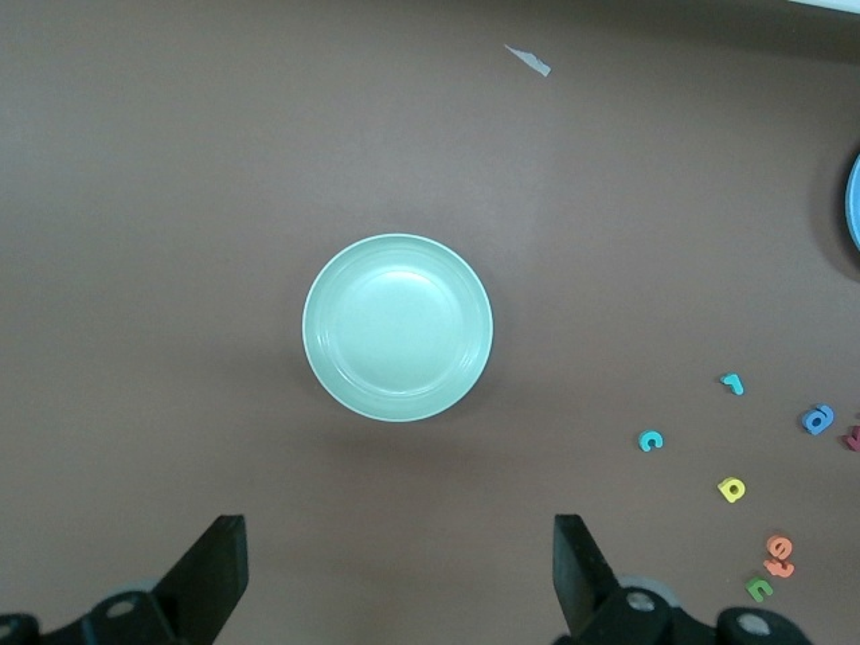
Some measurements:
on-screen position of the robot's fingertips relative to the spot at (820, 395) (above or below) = Below.
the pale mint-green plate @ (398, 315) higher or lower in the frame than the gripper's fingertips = Higher.
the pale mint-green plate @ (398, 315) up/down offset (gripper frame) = 4.1 centimetres up.
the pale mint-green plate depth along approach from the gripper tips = 40.2 centimetres.
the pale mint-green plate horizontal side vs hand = Left.
